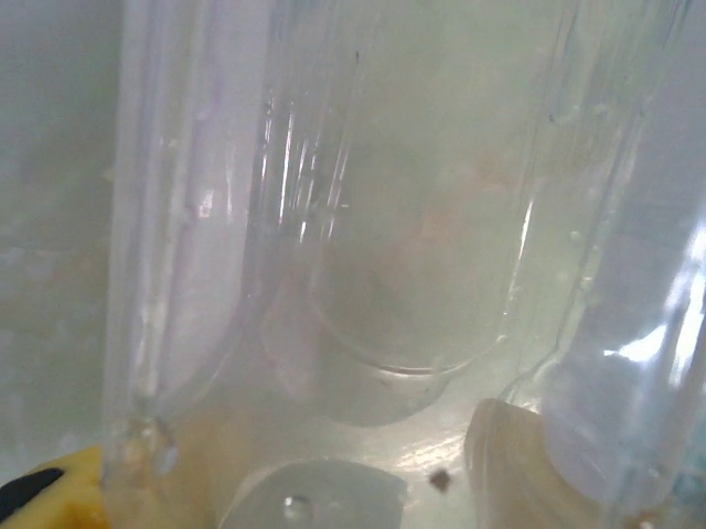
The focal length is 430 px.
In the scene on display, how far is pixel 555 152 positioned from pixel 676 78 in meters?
0.055

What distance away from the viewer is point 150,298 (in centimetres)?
13.8

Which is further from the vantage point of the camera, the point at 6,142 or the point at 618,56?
the point at 618,56

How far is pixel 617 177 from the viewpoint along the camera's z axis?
153 millimetres

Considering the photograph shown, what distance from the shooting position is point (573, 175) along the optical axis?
15.1 cm

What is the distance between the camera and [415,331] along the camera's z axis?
5.66 inches

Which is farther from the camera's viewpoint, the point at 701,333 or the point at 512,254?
the point at 701,333

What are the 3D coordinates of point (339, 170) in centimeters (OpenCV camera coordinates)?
(-0.5, -3.1, 14.3)

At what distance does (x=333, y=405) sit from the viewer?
142mm

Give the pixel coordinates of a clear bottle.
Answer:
(386, 220)

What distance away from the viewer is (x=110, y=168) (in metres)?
0.136

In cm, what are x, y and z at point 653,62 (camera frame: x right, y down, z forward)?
(10.9, -7.3, 15.5)

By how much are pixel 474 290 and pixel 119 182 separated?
0.120 m

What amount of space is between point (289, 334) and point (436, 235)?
0.058 metres

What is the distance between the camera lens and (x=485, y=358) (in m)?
0.146

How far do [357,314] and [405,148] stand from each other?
0.058 metres

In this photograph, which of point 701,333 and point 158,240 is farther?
point 701,333

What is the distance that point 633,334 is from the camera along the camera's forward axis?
168 mm
